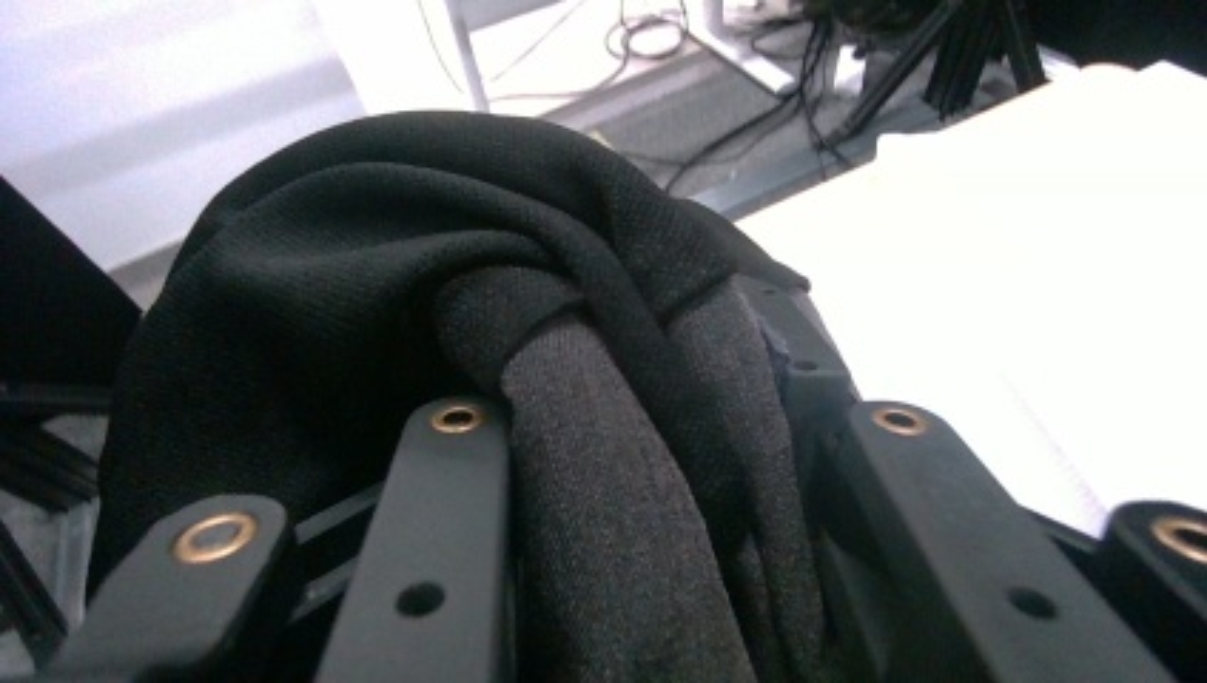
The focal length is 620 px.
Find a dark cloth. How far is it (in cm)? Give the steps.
Position in the image: (442, 254)
Endpoints: (145, 321), (789, 453)
Size in pixels = sqrt((789 - 145)^2 + (453 - 321)^2) = 657 px
True size ≈ 9.4 cm
Depth = focal length * true size / size in pixels = 620 * 9.4 / 657 = 8.9 cm
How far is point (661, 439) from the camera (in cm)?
7.5
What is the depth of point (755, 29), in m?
1.879
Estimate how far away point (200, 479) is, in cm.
8.9
